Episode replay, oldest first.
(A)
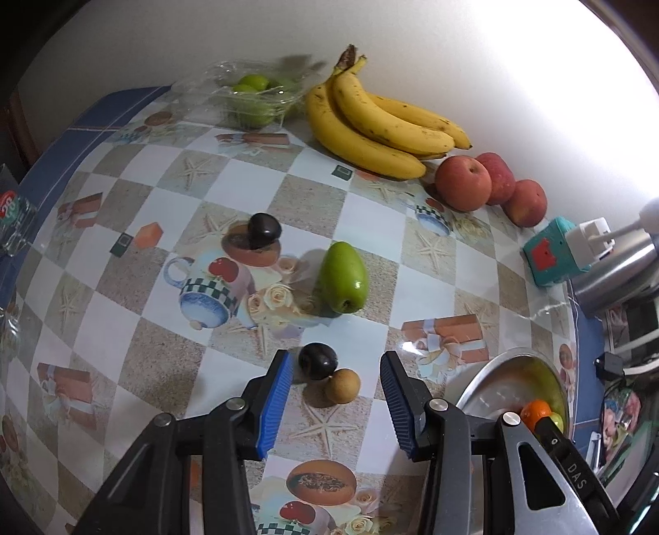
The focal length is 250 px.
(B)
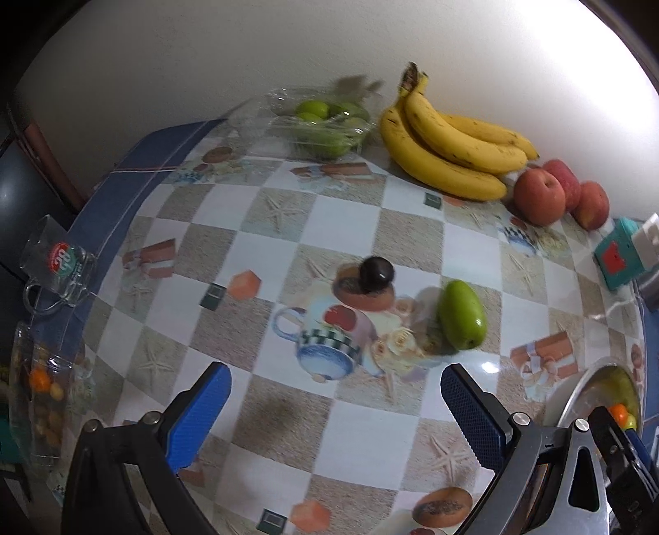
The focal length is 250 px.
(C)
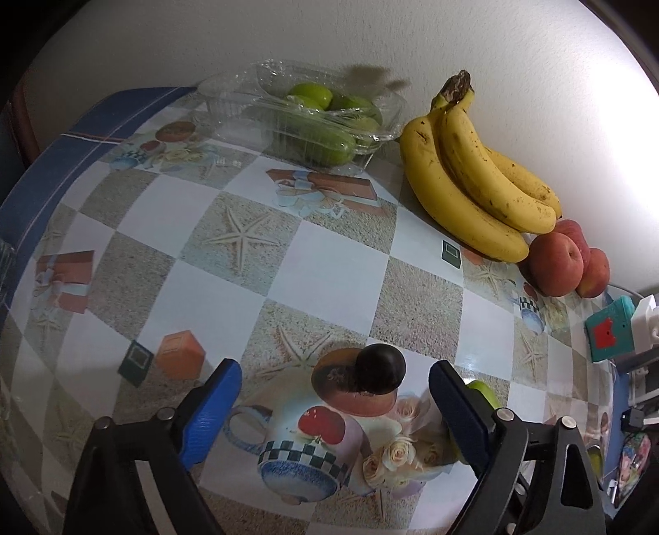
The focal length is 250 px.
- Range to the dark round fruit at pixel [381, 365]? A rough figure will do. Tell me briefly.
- The camera is 13 centimetres from the dark round fruit at pixel [381, 365].
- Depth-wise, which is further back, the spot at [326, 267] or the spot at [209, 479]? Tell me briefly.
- The farther one is the spot at [326, 267].
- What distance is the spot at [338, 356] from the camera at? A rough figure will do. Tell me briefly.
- It's 14 centimetres away.
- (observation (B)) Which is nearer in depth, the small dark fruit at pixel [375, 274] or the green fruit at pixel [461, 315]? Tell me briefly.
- That would be the green fruit.
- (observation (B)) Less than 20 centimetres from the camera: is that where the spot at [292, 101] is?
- No
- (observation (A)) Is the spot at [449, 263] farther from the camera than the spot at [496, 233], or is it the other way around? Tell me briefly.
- I think the spot at [496, 233].
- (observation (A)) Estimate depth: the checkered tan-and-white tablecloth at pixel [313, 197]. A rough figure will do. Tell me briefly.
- I'd estimate 24 centimetres.
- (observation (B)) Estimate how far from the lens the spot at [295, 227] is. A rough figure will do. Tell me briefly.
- 24 centimetres.
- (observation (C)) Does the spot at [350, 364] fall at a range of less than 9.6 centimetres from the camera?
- No
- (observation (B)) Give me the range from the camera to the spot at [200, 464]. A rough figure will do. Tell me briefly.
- Somewhere near 15 centimetres.
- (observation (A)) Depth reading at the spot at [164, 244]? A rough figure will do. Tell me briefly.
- The camera is 19 centimetres from the spot at [164, 244].
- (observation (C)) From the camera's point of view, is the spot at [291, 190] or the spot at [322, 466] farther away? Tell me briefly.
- The spot at [291, 190] is farther.
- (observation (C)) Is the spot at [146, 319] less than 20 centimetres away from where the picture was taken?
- Yes
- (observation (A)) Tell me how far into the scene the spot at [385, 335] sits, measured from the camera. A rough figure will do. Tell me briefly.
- I'd say 20 centimetres.
